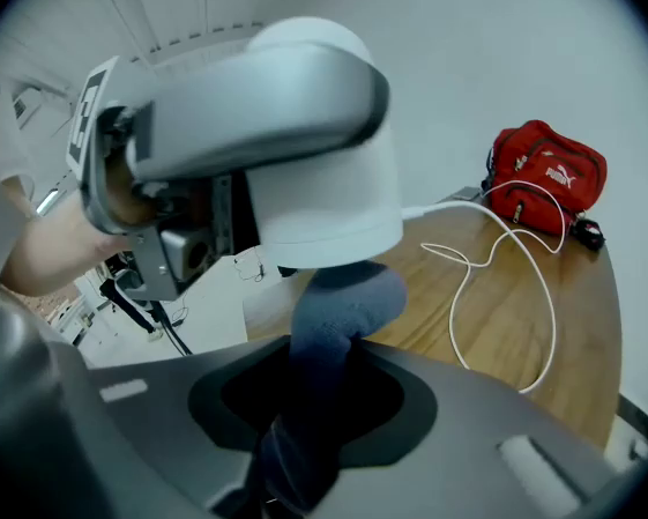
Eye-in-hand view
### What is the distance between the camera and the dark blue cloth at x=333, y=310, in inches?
Around 2.8 inches.

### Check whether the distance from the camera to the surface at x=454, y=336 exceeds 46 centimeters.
No.

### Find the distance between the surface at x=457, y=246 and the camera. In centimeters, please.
It's 35.3 centimeters away.

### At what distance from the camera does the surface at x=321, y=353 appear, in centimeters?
6.6 centimeters or so.

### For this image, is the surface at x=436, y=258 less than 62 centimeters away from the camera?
Yes.

